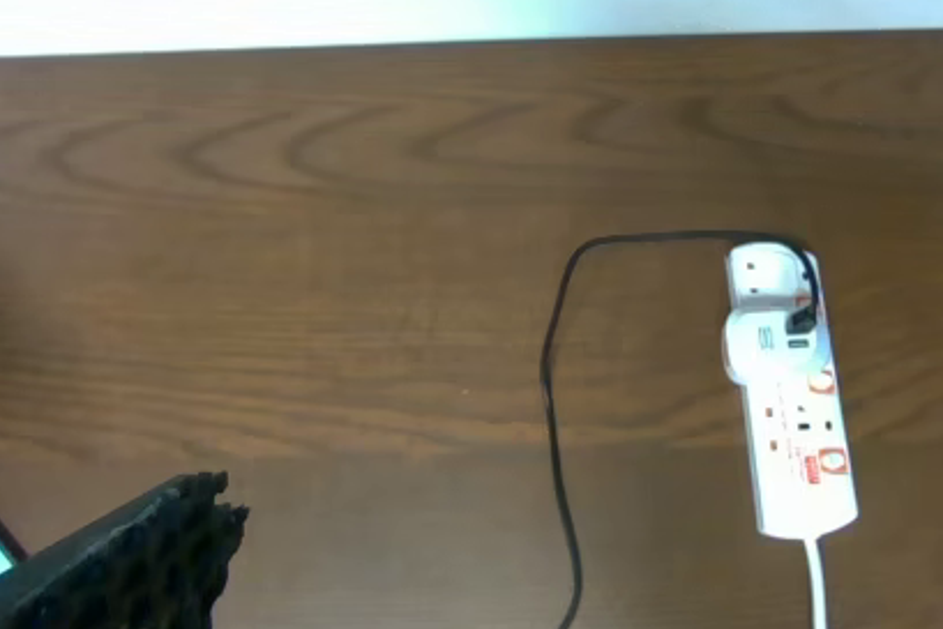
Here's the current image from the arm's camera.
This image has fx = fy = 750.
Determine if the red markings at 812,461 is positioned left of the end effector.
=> No
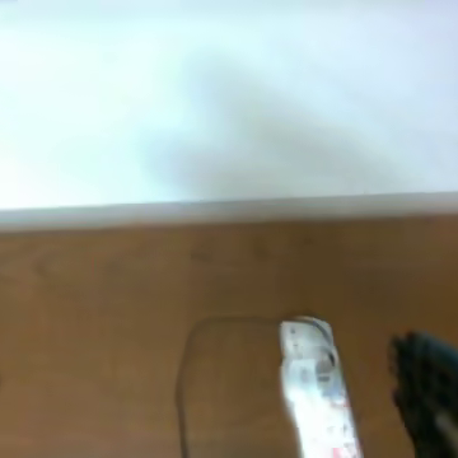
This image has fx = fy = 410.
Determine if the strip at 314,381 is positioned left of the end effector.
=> No
